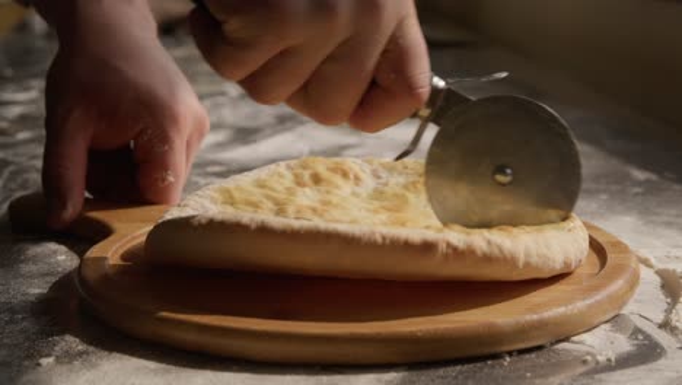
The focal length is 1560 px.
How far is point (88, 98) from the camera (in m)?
1.001
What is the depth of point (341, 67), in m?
0.933
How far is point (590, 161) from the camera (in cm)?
124.3
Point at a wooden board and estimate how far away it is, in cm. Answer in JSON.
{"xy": [330, 301], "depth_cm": 84.0}
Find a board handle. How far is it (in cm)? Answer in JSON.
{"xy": [86, 220], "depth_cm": 100.8}
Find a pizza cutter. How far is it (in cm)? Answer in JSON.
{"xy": [497, 159], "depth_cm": 90.2}
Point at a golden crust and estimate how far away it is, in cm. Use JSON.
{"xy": [349, 228], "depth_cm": 82.4}
